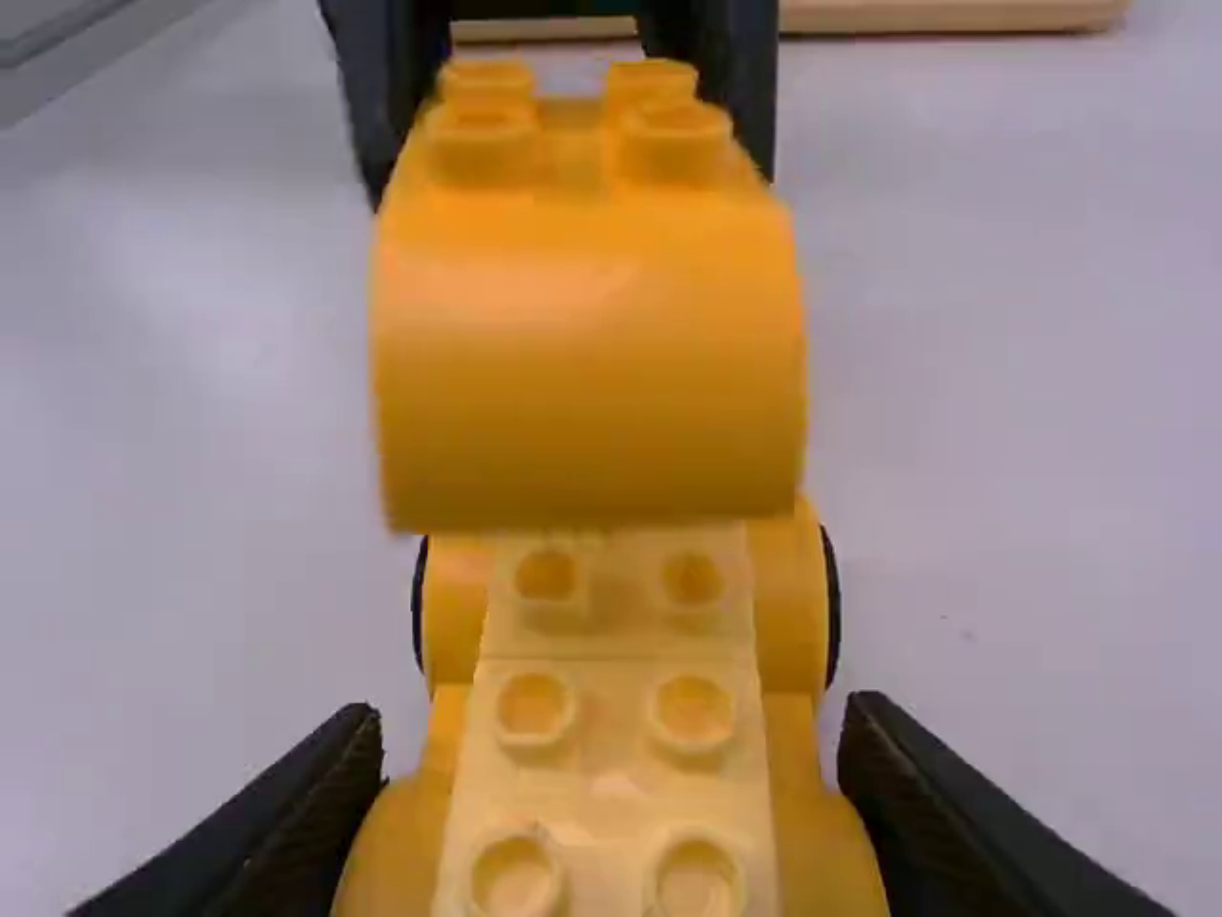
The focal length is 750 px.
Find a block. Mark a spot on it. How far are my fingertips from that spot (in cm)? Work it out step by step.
Where the fingertips would meet: pixel (618, 741), depth ≈ 9.5 cm
Block: pixel (613, 778), depth ≈ 7.2 cm
Ahead = object depth − fingertip depth = 7.2 − 9.5 = -2.3 cm
Right of the fingertips ≈ -0.1 cm
Down from the fingertips ≈ -0.5 cm
Straight-line distance = √(ahead² + right² + down²) = √((-2.3)² + (-0.1)² + (-0.5)²) = 2.4 cm
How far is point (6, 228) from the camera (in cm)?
24.4
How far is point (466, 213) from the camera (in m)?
0.057
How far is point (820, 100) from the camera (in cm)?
28.9
